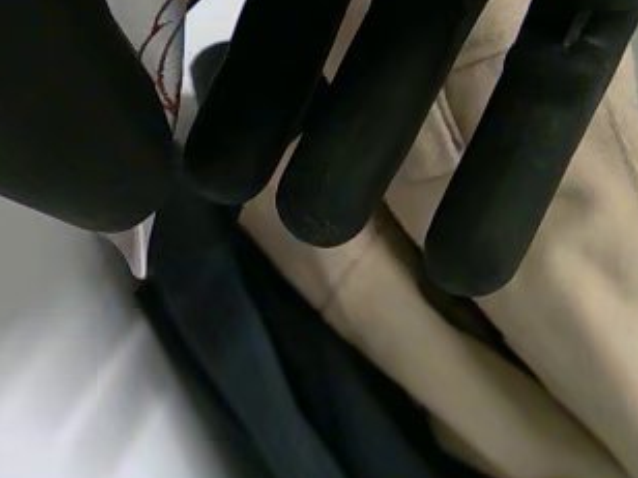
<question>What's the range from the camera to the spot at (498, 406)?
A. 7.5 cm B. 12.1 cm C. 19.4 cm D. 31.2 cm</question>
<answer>C</answer>
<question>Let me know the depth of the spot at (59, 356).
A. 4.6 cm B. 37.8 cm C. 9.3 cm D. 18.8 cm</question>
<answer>D</answer>
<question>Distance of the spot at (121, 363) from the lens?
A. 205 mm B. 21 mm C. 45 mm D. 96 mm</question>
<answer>A</answer>
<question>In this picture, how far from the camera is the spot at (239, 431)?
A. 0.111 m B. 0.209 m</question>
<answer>B</answer>
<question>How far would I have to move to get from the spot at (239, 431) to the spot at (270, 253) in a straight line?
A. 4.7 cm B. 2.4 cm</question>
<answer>A</answer>
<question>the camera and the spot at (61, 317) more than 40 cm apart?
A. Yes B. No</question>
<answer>B</answer>
